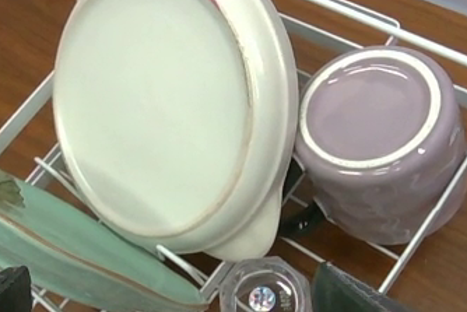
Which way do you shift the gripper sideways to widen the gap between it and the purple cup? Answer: left
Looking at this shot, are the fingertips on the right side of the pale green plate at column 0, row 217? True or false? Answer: true
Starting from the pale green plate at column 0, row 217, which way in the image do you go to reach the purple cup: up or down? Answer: up
